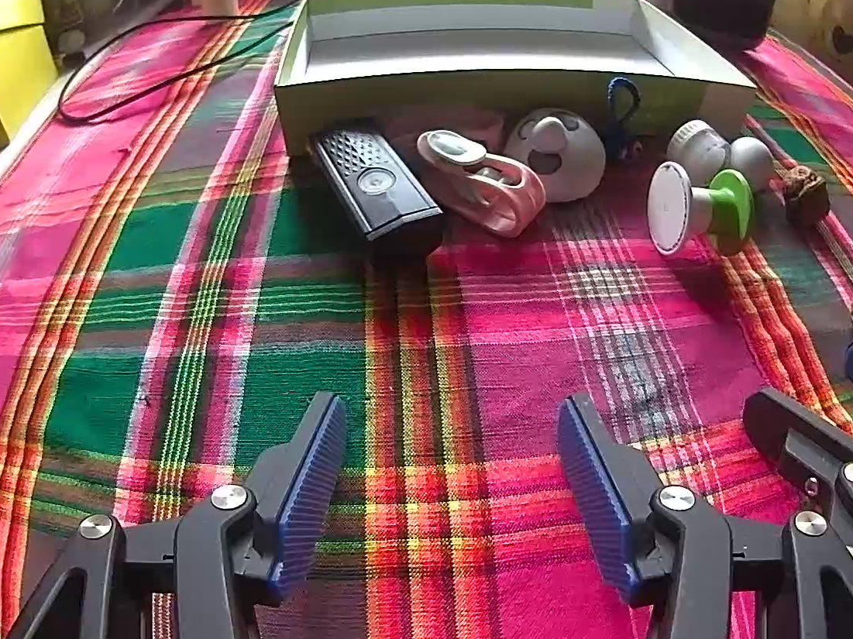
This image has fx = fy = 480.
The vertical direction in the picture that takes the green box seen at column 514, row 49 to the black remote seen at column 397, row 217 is down.
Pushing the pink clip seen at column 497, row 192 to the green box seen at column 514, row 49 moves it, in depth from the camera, farther
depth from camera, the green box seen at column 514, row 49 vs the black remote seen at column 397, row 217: farther
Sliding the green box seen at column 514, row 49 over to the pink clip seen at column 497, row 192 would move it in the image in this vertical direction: down.
